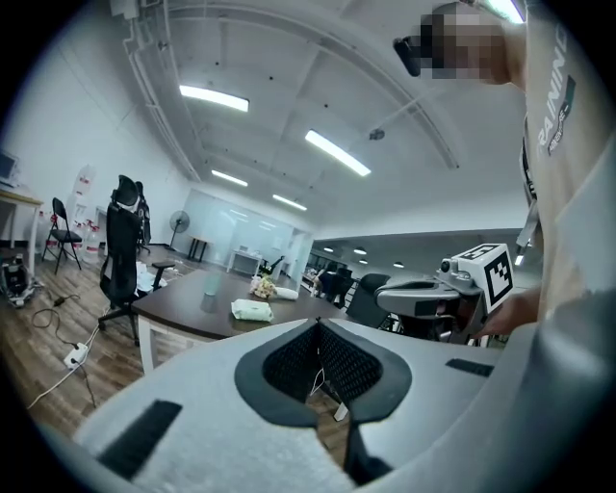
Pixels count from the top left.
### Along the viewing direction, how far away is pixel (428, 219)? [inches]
88.9

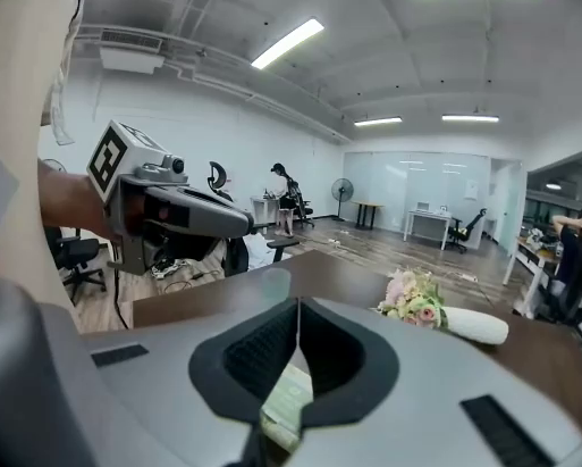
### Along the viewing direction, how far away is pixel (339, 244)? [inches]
130.4

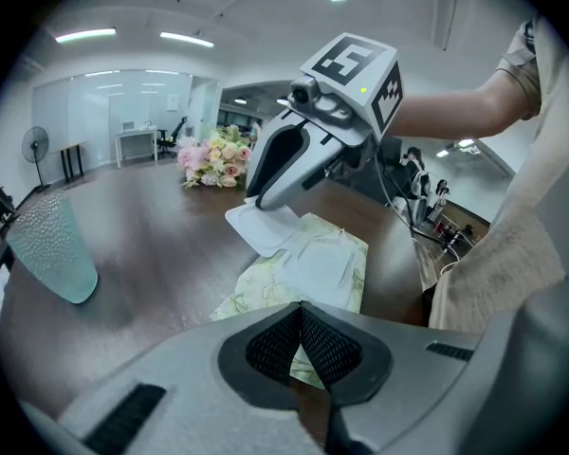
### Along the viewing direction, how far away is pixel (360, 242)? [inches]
7.2

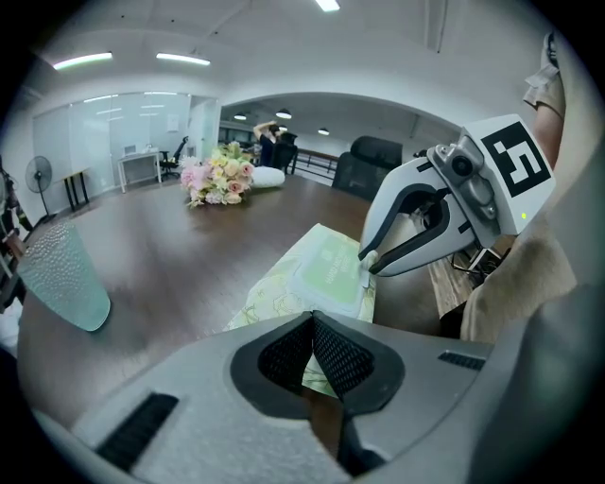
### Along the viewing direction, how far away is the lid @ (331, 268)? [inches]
5.3

